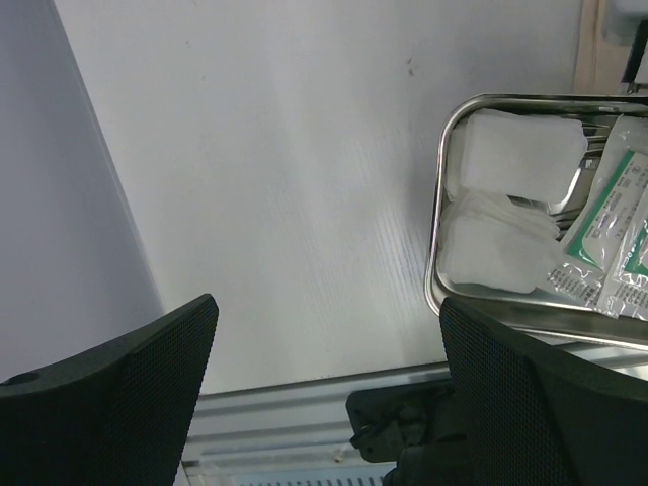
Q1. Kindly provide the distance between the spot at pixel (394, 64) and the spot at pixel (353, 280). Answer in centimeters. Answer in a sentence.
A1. Measured point to point, the spot at pixel (394, 64) and the spot at pixel (353, 280) are 17.6 centimetres apart.

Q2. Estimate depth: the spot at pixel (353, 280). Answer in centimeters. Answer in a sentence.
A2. The distance between the camera and the spot at pixel (353, 280) comes out to 34.4 centimetres.

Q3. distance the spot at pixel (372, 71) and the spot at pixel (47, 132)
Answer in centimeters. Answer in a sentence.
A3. distance from the spot at pixel (372, 71) to the spot at pixel (47, 132) is roughly 31.3 centimetres

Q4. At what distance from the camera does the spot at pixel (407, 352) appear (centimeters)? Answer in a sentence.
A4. Looking through the camera, the spot at pixel (407, 352) is about 34.8 centimetres away.

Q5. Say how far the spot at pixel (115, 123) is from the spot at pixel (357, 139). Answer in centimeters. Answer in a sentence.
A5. The distance separating the spot at pixel (115, 123) and the spot at pixel (357, 139) is roughly 23.2 centimetres.

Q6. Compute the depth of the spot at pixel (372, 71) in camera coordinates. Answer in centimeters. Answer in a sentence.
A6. The distance between the camera and the spot at pixel (372, 71) comes out to 30.0 centimetres.

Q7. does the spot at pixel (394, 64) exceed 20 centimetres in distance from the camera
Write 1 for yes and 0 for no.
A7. 1

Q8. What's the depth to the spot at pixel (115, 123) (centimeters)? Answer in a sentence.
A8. The spot at pixel (115, 123) is at a depth of 36.8 centimetres.

